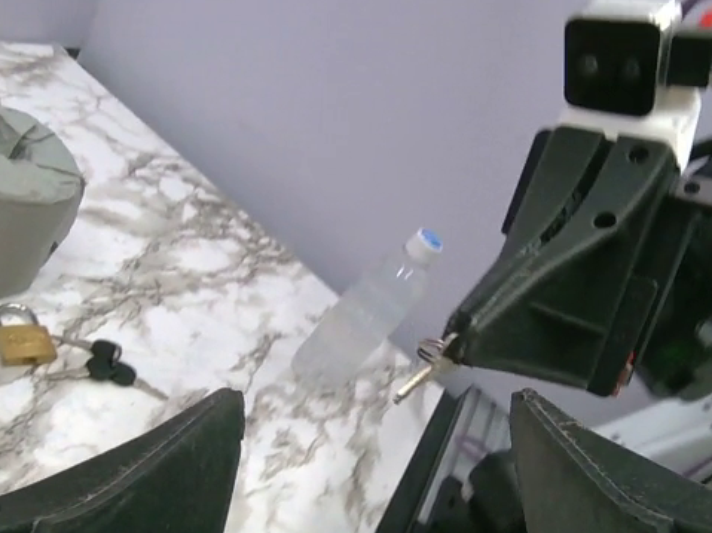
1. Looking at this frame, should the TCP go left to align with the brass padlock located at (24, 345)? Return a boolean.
True
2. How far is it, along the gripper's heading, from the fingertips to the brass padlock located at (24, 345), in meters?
In the pointing direction, the distance still to close between the jaws and the brass padlock located at (24, 345) is 0.192 m.
